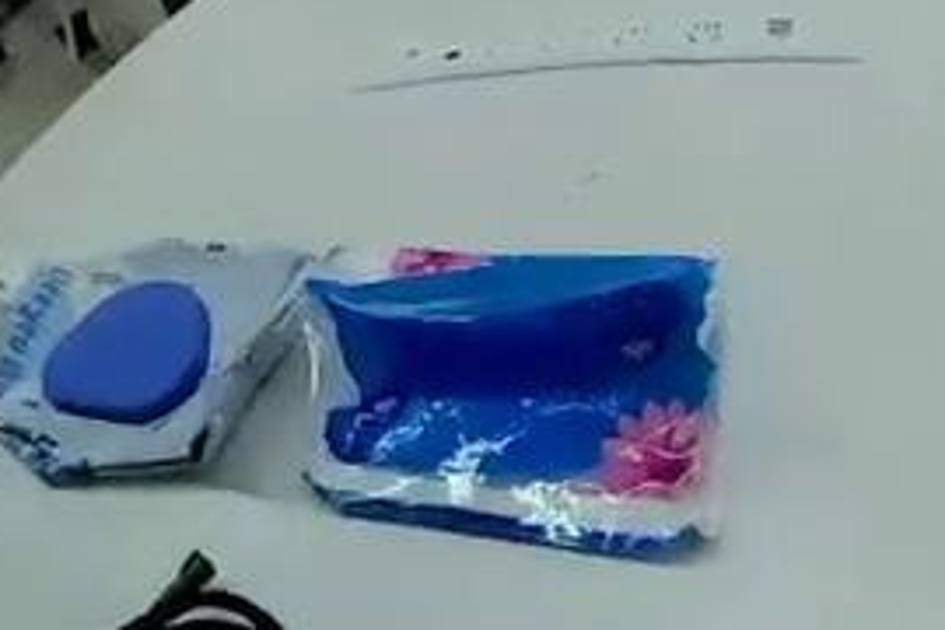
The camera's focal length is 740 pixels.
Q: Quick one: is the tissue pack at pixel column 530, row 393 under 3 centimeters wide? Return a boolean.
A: False
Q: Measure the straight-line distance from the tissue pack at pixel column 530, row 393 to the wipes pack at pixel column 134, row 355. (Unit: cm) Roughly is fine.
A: 18 centimeters or so.
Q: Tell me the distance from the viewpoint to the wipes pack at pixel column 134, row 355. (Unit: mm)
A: 285 millimeters.
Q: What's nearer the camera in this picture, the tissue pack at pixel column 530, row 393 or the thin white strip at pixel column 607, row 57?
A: The tissue pack, by the look of it.
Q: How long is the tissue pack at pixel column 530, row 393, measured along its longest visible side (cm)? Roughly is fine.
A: Estimated 12 centimeters.
